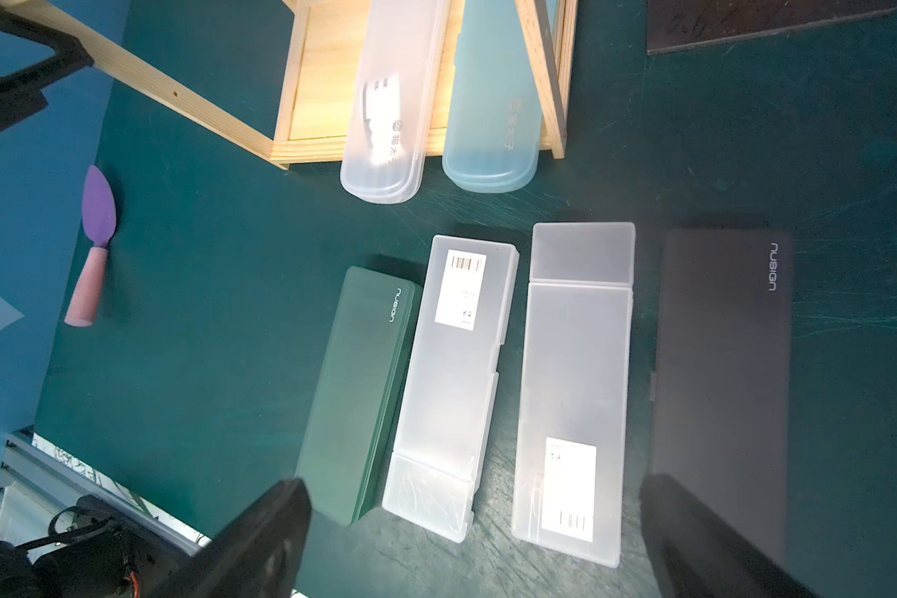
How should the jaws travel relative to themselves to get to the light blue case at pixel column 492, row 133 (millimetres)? Right: 19 mm; up: 76 mm; forward: 238 mm
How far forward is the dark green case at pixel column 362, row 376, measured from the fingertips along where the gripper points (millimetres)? 189 mm
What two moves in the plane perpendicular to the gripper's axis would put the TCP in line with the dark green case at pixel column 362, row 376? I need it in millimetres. Left: 91 mm; down: 102 mm
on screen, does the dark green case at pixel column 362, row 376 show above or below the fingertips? Above
